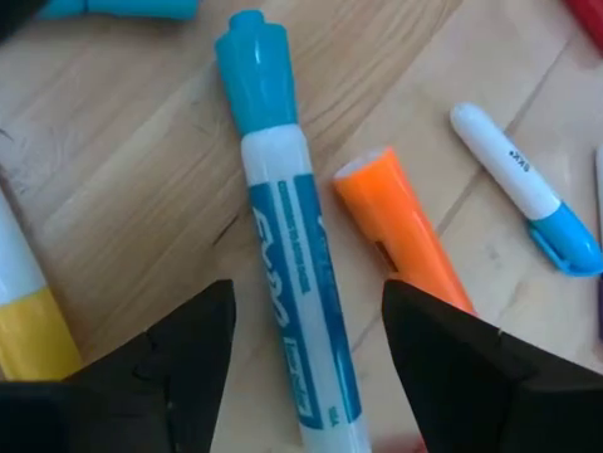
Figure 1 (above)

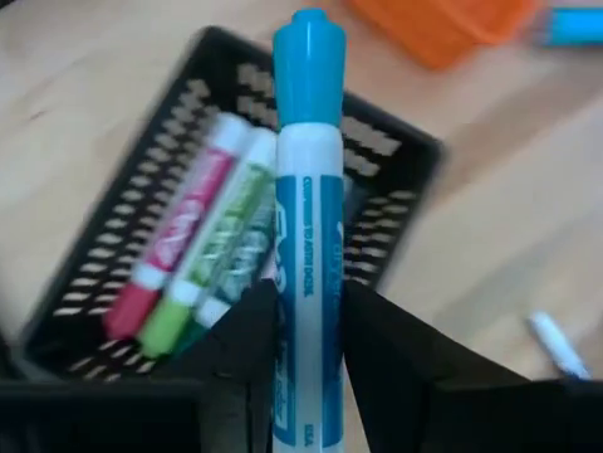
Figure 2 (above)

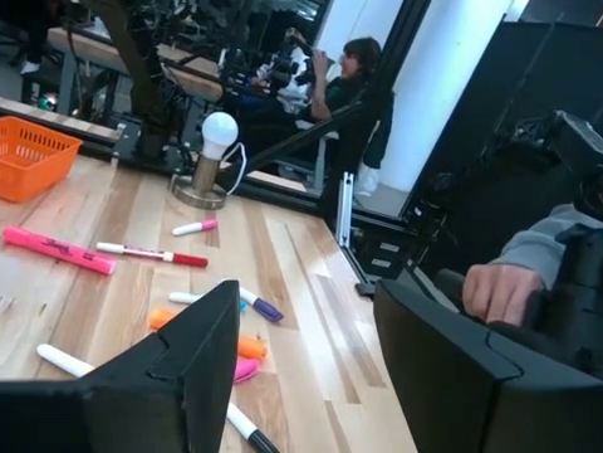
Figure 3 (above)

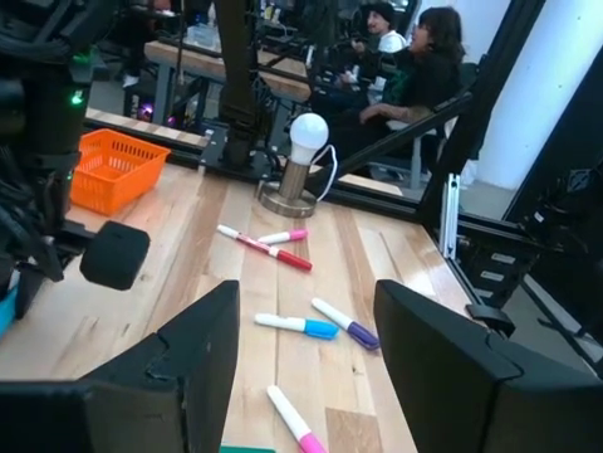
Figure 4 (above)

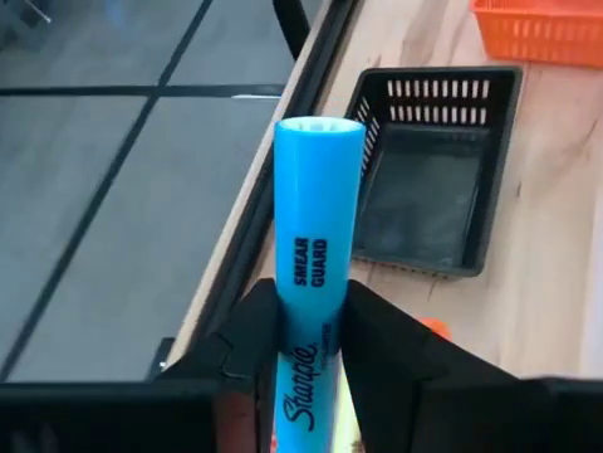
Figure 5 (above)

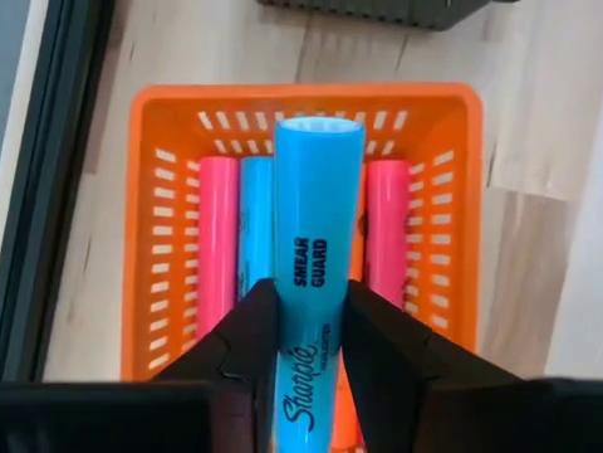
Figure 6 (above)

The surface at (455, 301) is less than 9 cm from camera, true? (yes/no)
No
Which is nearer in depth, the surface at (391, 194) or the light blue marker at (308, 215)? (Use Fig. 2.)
The light blue marker at (308, 215) is the nearer one.
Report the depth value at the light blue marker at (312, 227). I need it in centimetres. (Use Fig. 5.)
Maybe 8.2 cm.
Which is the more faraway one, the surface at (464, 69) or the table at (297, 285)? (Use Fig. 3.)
The surface at (464, 69) is further away.
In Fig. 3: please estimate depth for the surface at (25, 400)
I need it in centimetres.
Looks like 3.4 cm.
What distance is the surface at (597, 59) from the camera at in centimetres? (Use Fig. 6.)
About 18.1 cm from the camera.
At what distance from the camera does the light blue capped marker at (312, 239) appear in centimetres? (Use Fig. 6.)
Its depth is about 8.4 cm.
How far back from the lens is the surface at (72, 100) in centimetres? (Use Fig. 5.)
Roughly 226.1 cm from the viewpoint.
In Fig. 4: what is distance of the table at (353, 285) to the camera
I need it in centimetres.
It's roughly 52.2 cm from the lens.
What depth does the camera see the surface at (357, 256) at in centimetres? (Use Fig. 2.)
Looks like 18.6 cm.
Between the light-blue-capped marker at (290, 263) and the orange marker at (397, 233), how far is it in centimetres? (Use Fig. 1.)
Roughly 3.4 cm in a straight line.
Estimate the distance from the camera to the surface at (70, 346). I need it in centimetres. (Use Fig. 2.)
About 16.2 cm from the camera.
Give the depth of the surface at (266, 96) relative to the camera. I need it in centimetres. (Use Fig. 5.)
The surface at (266, 96) sits about 170.8 cm away.
